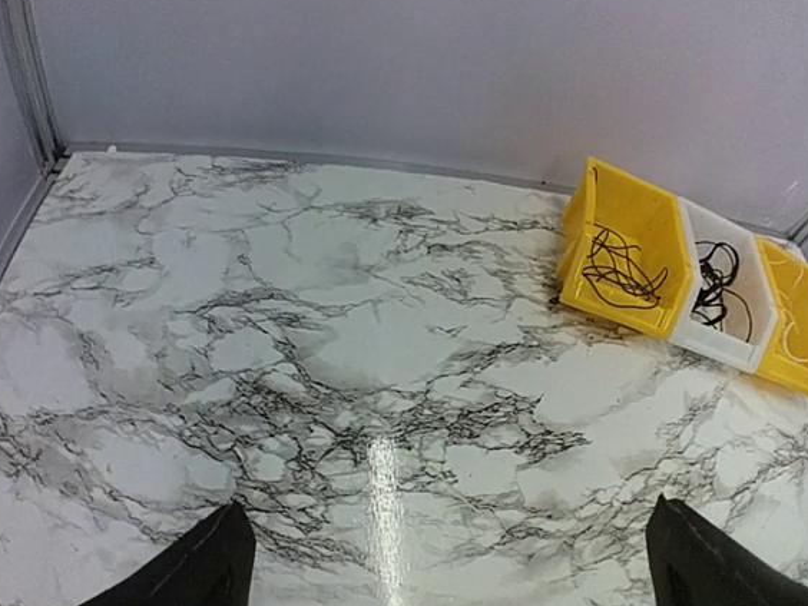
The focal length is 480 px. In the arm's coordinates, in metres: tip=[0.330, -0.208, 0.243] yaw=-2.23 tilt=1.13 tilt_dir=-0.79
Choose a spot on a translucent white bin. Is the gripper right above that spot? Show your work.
Translucent white bin: pixel (728, 347)
Where the gripper would land: (361, 589)
Offset right in the picture: about 0.347 m
Offset up in the picture: about 0.205 m
Picture right, in the arm's axes = (cos(yaw), sin(yaw)) = (cos(-2.23), sin(-2.23)) = (-0.612, -0.790)
Picture up, in the arm's axes = (-sin(yaw), cos(yaw)) = (0.790, -0.612)
Move = offset right * picture right + offset up * picture up = 0.347 * (-0.612, -0.790) + 0.205 * (0.790, -0.612) = (-0.050, -0.400) m
Target = tip + move = (0.330, -0.208) + (-0.050, -0.400) = (0.280, -0.608) m
Length of the move = sqrt((-0.050)^2 + (-0.400)^2) = 0.403 m
Lined up (within 0.02 m)? 0.403 >= 0.02, so no
